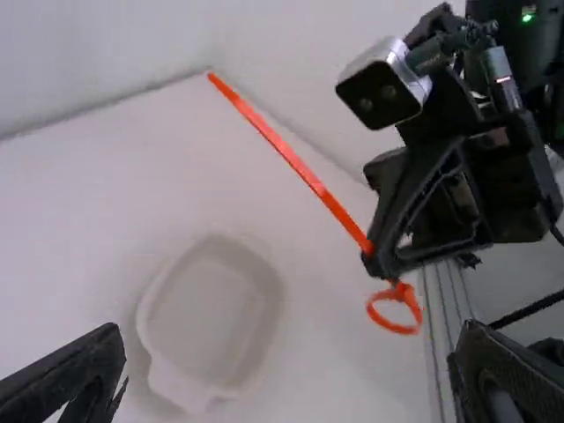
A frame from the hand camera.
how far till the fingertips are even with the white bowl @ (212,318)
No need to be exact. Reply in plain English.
It's 9 inches.
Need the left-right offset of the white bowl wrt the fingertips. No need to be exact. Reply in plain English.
Close to 4 inches left.
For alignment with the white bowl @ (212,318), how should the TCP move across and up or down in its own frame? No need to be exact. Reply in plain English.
You'd move 4 inches left and 8 inches down.
